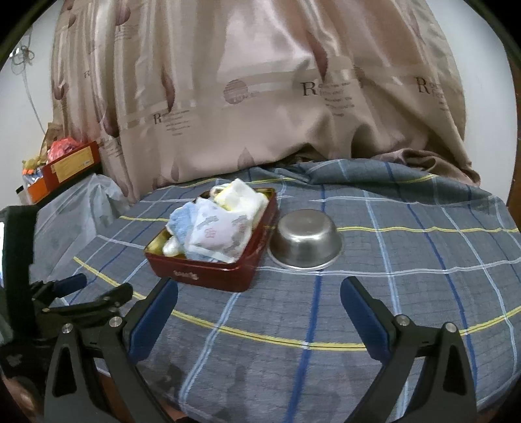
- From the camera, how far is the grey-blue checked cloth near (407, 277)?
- 21 cm
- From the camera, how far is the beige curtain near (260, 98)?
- 49 cm
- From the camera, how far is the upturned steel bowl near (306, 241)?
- 27 cm
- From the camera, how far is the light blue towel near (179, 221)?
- 29 cm
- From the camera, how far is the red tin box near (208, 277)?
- 25 cm
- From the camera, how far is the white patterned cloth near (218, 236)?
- 28 cm
